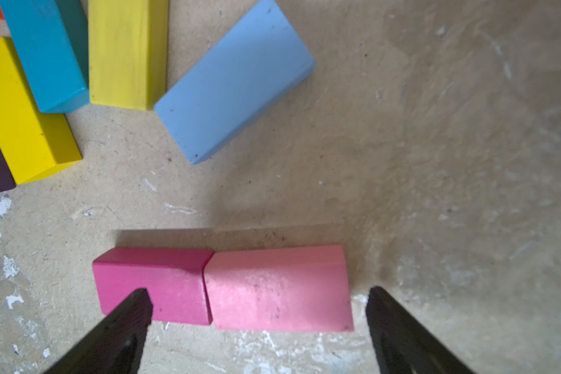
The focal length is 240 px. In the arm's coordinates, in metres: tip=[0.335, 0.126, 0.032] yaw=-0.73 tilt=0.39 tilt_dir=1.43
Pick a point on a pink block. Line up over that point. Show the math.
Pink block: at (280, 287)
Spot straight below the gripper: (261, 289)
Error right in the picture ≈ 0.009 m
Error up in the picture ≈ 0.002 m
Picture right, in the arm's axes = (cos(yaw), sin(yaw)) = (cos(-0.73), sin(-0.73)) = (0.745, -0.667)
Picture up, in the arm's axes = (-sin(yaw), cos(yaw)) = (0.667, 0.745)
Move = error right × picture right + error up × picture up = 0.009 × (0.745, -0.667) + 0.002 × (0.667, 0.745) = (0.008, -0.005) m
Target = tip + move = (0.335, 0.126) + (0.008, -0.005) = (0.343, 0.121) m
Distance to move = √(0.008² + (-0.005)²) = 0.009 m
Already lined up (within 0.02 m)? 0.009 < 0.02, so yes
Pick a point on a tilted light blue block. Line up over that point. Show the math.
Tilted light blue block: at (233, 78)
Spot straight below the gripper: (261, 289)
Error right in the picture ≈ -0.011 m
Error up in the picture ≈ 0.080 m
Picture right, in the arm's axes = (cos(yaw), sin(yaw)) = (cos(-0.73), sin(-0.73)) = (0.745, -0.667)
Picture up, in the arm's axes = (-sin(yaw), cos(yaw)) = (0.667, 0.745)
Move = error right × picture right + error up × picture up = -0.011 × (0.745, -0.667) + 0.080 × (0.667, 0.745) = (0.045, 0.067) m
Target = tip + move = (0.335, 0.126) + (0.045, 0.067) = (0.380, 0.193) m
Distance to move = √(0.045² + 0.067²) = 0.081 m
Already lined up (within 0.02 m)? 0.081 ≥ 0.02, so no
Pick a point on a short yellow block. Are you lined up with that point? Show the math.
Short yellow block: at (18, 112)
Spot straight below the gripper: (261, 289)
Error right in the picture ≈ -0.118 m
Error up in the picture ≈ 0.069 m
Picture right, in the arm's axes = (cos(yaw), sin(yaw)) = (cos(-0.73), sin(-0.73)) = (0.745, -0.667)
Picture up, in the arm's axes = (-sin(yaw), cos(yaw)) = (0.667, 0.745)
Move = error right × picture right + error up × picture up = -0.118 × (0.745, -0.667) + 0.069 × (0.667, 0.745) = (-0.042, 0.130) m
Target = tip + move = (0.335, 0.126) + (-0.042, 0.130) = (0.293, 0.256) m
Distance to move = √((-0.042)² + 0.130²) = 0.137 m
Lined up (within 0.02 m)? 0.137 ≥ 0.02, so no
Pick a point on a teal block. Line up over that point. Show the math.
Teal block: at (40, 29)
Spot straight below the gripper: (261, 289)
Error right in the picture ≈ -0.099 m
Error up in the picture ≈ 0.102 m
Picture right, in the arm's axes = (cos(yaw), sin(yaw)) = (cos(-0.73), sin(-0.73)) = (0.745, -0.667)
Picture up, in the arm's axes = (-sin(yaw), cos(yaw)) = (0.667, 0.745)
Move = error right × picture right + error up × picture up = -0.099 × (0.745, -0.667) + 0.102 × (0.667, 0.745) = (-0.006, 0.142) m
Target = tip + move = (0.335, 0.126) + (-0.006, 0.142) = (0.329, 0.268) m
Distance to move = √((-0.006)² + 0.142²) = 0.142 m
Already lined up (within 0.02 m)? 0.142 ≥ 0.02, so no
